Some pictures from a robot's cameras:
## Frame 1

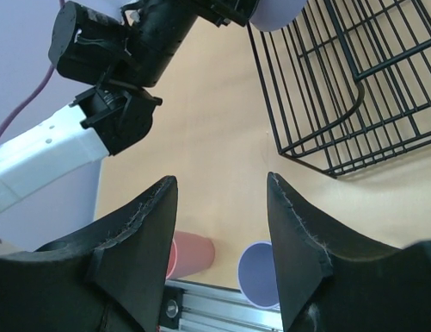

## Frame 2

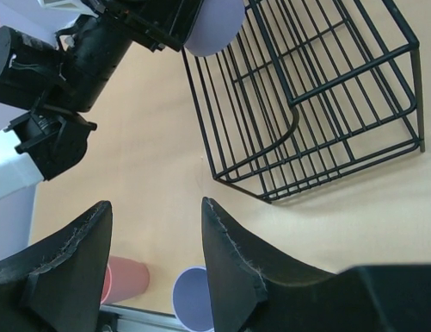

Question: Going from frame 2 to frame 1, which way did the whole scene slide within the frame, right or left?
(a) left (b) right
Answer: b

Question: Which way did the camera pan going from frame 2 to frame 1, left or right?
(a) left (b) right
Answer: a

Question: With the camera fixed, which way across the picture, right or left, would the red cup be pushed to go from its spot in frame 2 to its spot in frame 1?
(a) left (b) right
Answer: b

